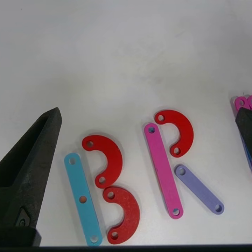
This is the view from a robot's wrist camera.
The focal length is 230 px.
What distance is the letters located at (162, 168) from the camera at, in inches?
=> 11.9 inches
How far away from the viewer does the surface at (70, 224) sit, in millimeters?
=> 292 millimeters
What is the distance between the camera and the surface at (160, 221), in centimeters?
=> 30.2 centimeters
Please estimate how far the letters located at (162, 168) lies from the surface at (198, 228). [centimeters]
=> 9.6 centimeters
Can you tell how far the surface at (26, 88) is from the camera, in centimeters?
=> 31.3 centimeters
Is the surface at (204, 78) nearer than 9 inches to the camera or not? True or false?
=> false
